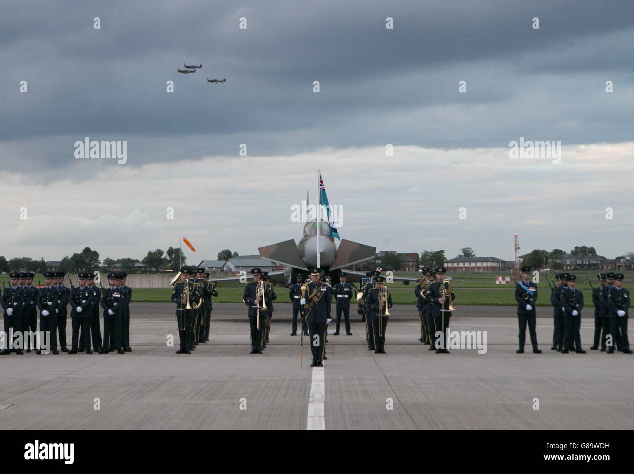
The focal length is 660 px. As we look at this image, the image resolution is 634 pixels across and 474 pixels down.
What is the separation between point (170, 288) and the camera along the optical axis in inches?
2394

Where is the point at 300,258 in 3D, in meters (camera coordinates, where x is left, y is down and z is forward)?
(0.58, 0.75, 22.94)

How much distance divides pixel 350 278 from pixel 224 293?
2377 centimetres

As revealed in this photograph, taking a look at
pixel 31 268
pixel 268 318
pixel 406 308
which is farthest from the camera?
pixel 31 268

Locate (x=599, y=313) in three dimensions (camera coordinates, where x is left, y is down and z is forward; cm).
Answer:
(-593, 161, 1384)

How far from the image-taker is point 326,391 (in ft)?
29.5

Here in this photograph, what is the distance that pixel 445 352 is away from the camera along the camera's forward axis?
44.8 feet

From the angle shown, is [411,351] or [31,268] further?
[31,268]

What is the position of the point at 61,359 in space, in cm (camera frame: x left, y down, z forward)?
(496, 237, 1281)

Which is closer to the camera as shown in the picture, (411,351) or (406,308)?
(411,351)

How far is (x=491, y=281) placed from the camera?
75.9m

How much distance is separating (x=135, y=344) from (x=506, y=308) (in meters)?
19.2

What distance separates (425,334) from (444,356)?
2.44 m

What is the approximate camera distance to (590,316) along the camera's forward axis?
2641 cm

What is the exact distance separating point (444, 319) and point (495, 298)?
25.9 meters

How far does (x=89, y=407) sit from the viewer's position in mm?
7828

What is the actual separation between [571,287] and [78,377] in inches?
387

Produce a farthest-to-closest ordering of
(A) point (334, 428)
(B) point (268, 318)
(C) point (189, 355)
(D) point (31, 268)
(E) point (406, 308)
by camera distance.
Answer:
1. (D) point (31, 268)
2. (E) point (406, 308)
3. (B) point (268, 318)
4. (C) point (189, 355)
5. (A) point (334, 428)

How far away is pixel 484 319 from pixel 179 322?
43.5 feet

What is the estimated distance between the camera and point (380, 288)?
13.9m

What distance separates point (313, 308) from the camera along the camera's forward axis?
11891mm

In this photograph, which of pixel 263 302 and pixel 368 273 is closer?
pixel 263 302

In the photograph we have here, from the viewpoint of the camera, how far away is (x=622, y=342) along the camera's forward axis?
13.6 metres
